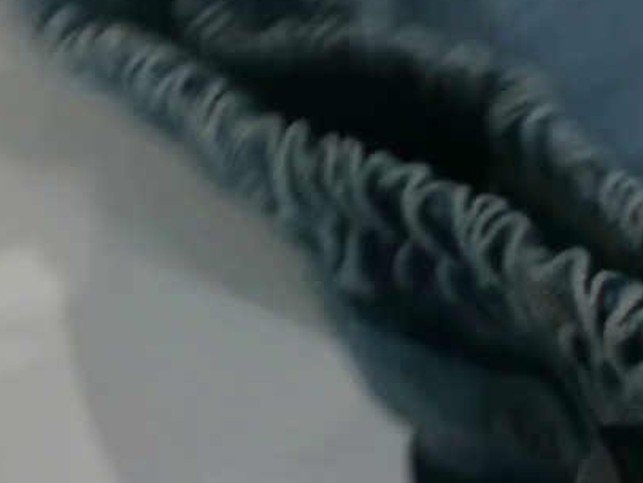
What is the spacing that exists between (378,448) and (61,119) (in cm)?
16.4

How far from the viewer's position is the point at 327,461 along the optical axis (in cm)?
30.1

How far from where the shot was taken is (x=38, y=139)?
20.5 centimetres

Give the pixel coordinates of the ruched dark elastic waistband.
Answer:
[483,245]

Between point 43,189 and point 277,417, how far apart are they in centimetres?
10.4

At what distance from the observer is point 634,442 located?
11.8 centimetres

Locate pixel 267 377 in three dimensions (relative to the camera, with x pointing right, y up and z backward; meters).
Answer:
(-0.015, -0.038, -0.273)

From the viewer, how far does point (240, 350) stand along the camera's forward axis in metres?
0.26

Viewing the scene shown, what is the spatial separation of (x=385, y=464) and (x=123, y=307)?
129 millimetres

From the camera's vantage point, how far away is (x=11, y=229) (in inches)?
8.15

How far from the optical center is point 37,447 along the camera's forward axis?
229mm

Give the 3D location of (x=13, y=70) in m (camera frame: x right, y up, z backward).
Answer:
(-0.061, 0.034, -0.196)

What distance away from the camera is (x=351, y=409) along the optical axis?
0.995 feet

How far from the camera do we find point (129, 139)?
0.720 ft

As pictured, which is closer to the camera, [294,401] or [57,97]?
[57,97]

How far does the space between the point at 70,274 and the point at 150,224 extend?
0.87 inches
